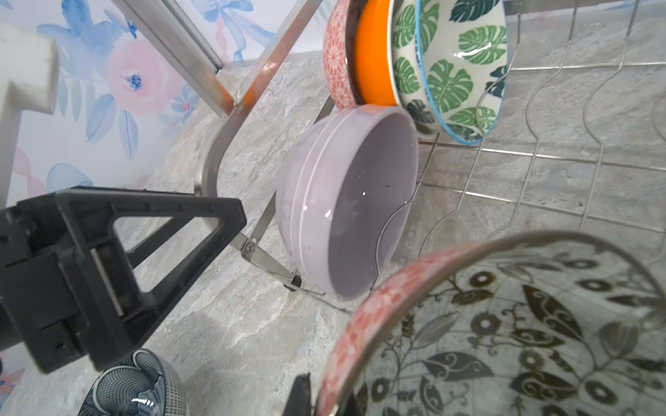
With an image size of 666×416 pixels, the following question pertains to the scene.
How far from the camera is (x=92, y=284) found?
0.114m

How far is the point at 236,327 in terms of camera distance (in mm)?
313

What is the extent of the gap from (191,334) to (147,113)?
17.87 inches

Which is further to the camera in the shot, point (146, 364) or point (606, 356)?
point (146, 364)

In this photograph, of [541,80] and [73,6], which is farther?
[73,6]

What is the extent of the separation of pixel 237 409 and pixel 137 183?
496 millimetres

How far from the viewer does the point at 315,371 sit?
25.8cm

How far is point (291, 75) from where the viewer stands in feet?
1.623

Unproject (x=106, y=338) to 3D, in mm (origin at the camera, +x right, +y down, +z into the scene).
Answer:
(-90, 49, 118)

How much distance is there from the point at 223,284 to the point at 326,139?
255mm

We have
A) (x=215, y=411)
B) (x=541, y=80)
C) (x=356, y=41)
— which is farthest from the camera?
(x=541, y=80)

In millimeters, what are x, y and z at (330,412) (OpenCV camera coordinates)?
(-1, 42, 65)

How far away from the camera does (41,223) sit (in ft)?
0.403

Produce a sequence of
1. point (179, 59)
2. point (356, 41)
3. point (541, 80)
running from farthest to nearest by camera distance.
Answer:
point (541, 80) → point (356, 41) → point (179, 59)

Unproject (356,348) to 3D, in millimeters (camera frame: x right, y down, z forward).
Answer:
(5, 30, 70)

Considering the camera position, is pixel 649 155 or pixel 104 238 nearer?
pixel 104 238

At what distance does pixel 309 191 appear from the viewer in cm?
15.2

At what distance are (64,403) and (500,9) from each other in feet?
2.003

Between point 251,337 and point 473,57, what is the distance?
311 millimetres

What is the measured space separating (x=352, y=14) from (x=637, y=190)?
230mm

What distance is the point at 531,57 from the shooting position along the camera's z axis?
0.316m

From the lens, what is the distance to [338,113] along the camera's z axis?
6.73 inches

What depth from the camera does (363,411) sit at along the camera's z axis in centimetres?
10.1
